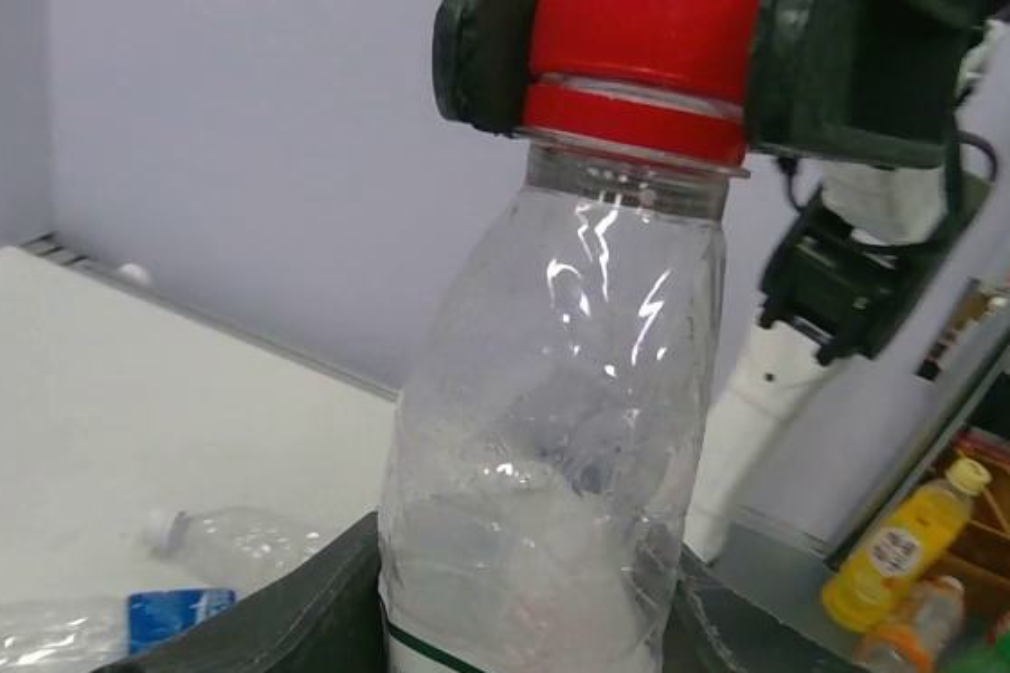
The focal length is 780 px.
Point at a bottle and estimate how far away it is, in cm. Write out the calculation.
Location: (906, 544)
Opposite edges: (838, 621), (977, 463)
Size in pixels = √((977 − 838)² + (621 − 463)²) = 210 px
True size ≈ 21.5 cm
Depth = focal length × true size / size in pixels = 780 × 21.5 / 210 = 79.9 cm
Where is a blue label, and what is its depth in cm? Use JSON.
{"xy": [164, 612], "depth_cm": 51.9}
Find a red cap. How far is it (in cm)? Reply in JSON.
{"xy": [652, 44], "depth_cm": 9.0}
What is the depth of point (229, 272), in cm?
93.2
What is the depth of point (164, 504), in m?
0.668
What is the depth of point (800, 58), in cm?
8.1
